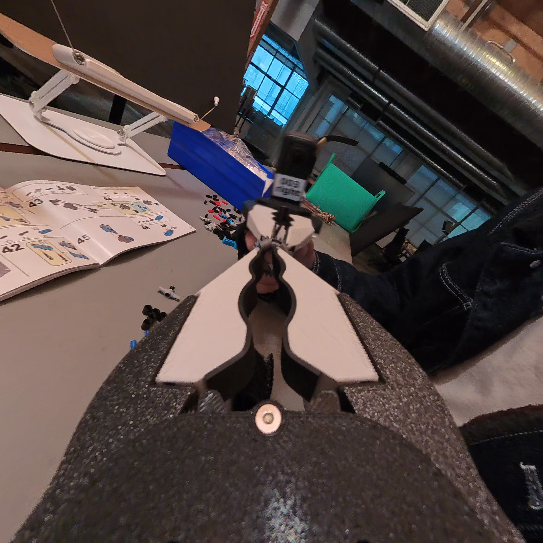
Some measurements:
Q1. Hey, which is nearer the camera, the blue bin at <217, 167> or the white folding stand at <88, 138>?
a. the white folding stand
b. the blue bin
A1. a

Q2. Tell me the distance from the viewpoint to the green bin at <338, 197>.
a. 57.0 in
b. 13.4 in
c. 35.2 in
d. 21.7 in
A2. a

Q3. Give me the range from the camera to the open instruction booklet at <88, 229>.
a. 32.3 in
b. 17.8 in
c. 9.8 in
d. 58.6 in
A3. c

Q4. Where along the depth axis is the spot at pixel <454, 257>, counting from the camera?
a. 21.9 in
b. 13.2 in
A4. b

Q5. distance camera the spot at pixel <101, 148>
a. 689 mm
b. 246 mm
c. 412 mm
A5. c

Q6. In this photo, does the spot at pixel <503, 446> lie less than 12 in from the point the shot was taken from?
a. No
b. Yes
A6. b

